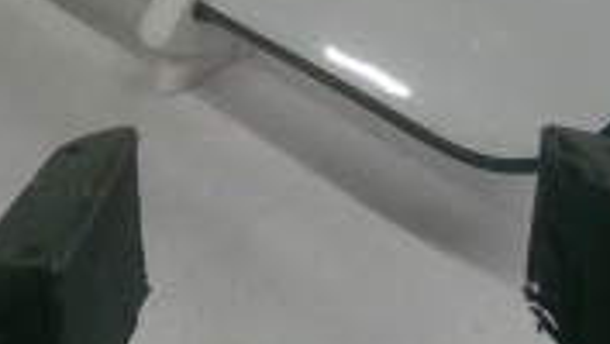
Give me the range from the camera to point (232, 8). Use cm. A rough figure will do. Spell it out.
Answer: Twenty centimetres
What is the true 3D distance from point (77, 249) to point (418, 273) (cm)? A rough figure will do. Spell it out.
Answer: Twelve centimetres
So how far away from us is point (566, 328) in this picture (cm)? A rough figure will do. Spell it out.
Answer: Ten centimetres
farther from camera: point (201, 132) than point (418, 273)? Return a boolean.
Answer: True
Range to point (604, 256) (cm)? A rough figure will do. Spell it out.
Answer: Nine centimetres
